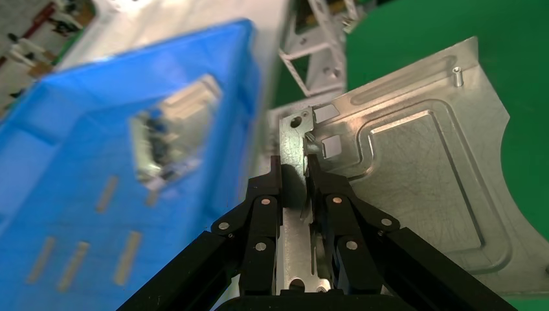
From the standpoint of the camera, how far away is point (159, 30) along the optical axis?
563 mm

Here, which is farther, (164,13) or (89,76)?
(164,13)

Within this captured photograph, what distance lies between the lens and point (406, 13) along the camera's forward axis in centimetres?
67.0

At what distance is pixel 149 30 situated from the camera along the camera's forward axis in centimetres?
57.7

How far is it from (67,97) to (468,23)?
767 mm

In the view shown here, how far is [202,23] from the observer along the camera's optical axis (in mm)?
509

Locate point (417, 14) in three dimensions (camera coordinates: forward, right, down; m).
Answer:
(0.652, 0.332, -0.338)

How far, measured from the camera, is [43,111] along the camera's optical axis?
44.3 cm

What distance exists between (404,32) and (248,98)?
1.746ft

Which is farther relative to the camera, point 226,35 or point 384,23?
point 384,23

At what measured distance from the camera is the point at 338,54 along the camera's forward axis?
73.0cm

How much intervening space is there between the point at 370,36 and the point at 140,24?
53.3cm

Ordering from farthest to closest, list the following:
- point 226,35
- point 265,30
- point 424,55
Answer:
1. point 424,55
2. point 265,30
3. point 226,35

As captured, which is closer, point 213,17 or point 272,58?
point 272,58

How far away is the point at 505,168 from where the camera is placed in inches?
15.73

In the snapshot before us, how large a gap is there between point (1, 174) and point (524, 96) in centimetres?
80.2

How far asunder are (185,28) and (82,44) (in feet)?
1.05

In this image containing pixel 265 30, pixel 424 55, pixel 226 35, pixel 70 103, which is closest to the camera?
pixel 226 35

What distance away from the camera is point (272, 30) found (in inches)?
15.00

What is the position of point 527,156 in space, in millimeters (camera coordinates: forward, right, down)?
(394, 356, -4)

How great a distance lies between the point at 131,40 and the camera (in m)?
0.58

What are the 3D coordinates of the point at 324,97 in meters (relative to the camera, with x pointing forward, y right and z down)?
(1.789, 0.314, -0.390)

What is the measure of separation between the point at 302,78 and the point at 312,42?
385 mm
